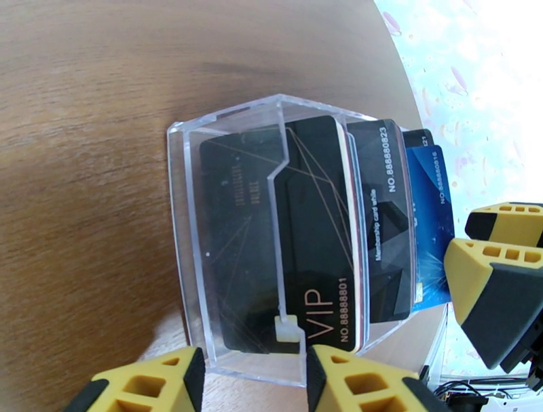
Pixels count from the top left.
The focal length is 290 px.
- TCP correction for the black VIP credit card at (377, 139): Right 45 millimeters, then up 63 millimeters
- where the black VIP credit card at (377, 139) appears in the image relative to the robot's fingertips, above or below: Above
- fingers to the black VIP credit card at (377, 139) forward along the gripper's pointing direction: 48 millimeters
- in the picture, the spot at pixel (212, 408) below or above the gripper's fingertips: Below
